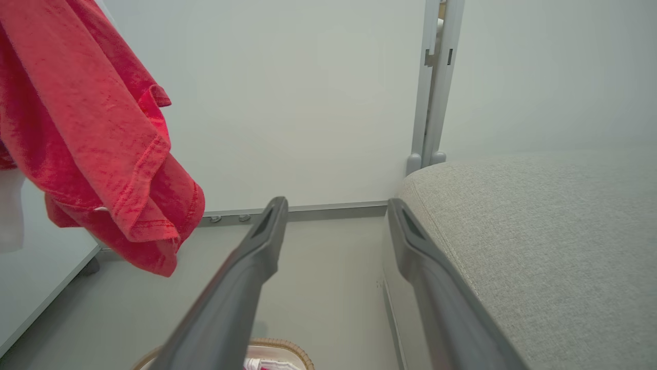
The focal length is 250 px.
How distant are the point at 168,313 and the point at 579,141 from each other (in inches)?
44.82

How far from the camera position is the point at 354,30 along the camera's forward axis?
0.55 metres

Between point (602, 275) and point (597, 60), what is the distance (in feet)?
2.19

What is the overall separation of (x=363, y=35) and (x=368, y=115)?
18.2cm

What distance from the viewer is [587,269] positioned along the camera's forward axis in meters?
0.20

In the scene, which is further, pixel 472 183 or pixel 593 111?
pixel 593 111

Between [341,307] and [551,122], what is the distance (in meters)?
0.70

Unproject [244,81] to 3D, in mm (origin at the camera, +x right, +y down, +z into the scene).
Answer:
(-205, -247, 608)

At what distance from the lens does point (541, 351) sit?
0.553 ft

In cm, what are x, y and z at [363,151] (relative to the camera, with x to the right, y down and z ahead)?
(9.6, -8.8, 69.3)

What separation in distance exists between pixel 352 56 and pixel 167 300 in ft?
2.44

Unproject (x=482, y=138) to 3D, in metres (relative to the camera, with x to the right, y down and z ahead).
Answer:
(0.409, -0.119, 0.664)

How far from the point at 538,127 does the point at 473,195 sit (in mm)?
501

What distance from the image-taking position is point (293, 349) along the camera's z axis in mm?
371

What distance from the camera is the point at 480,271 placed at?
25.0 cm

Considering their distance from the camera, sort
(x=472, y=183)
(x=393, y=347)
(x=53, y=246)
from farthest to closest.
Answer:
(x=53, y=246), (x=393, y=347), (x=472, y=183)

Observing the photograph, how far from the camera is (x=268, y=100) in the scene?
63.2 cm

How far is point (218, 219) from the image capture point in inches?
32.78

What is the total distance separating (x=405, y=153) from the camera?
2.270 ft

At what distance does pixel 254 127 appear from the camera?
665 millimetres

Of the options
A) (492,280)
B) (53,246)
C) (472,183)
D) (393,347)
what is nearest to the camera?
(492,280)

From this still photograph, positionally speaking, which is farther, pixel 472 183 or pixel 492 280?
pixel 472 183

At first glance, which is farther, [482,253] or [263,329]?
[263,329]
